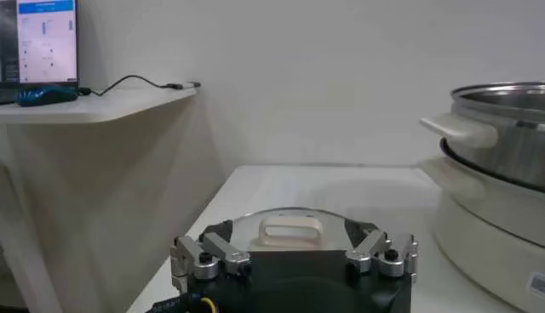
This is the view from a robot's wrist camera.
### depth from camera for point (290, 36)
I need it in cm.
65.3 cm

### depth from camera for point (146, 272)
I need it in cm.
95.3 cm

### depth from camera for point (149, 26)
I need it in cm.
70.4 cm

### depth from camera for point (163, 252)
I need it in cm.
90.9 cm

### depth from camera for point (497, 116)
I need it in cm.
27.3 cm

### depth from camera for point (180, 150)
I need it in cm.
78.9 cm

